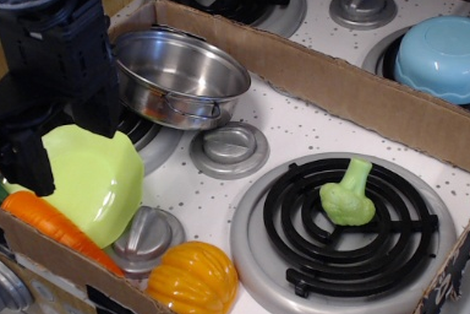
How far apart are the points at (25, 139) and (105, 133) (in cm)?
7.8
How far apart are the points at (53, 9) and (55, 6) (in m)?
0.002
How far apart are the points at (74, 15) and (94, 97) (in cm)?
9.3
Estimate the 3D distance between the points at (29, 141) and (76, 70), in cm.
4.6
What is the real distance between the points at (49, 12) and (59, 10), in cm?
0.4
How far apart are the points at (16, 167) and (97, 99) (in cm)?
5.9
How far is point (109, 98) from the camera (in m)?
0.411
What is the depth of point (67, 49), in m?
0.335
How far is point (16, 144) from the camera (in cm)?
35.9
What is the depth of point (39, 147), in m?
0.371
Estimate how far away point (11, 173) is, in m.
0.395
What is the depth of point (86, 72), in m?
0.350
